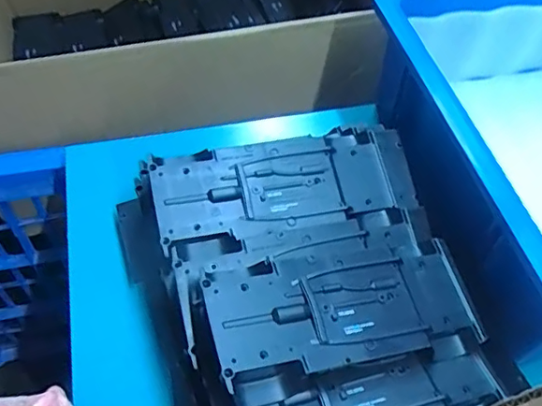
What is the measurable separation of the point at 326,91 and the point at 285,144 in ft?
0.608

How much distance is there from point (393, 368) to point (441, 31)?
0.290 meters

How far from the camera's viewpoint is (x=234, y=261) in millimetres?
342

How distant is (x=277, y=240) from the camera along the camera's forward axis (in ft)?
1.165

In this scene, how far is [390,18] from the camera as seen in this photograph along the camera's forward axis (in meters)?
0.428

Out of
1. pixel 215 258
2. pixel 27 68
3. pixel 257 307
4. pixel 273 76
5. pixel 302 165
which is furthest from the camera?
pixel 273 76

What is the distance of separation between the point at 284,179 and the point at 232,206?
0.142ft

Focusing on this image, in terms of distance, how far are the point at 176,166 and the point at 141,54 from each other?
0.161 metres

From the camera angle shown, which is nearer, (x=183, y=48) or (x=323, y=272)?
(x=323, y=272)

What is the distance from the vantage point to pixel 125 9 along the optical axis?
865mm

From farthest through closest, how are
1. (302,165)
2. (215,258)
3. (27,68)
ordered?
(27,68)
(302,165)
(215,258)

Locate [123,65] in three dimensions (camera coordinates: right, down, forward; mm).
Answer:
(-131, -122, 484)

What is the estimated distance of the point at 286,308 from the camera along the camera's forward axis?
31.3 cm

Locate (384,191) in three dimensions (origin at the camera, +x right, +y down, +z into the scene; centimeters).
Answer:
(8.4, -0.9, 40.6)

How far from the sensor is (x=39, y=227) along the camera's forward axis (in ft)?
2.002

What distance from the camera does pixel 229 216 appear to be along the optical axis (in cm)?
36.6

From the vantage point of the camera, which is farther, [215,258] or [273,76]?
[273,76]

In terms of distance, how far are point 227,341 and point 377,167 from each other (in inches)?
7.41

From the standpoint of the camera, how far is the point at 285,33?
0.501 meters

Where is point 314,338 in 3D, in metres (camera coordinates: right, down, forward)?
(0.024, 0.075, 0.308)

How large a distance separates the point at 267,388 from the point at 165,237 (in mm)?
114

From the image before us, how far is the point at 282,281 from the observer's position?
0.323 meters
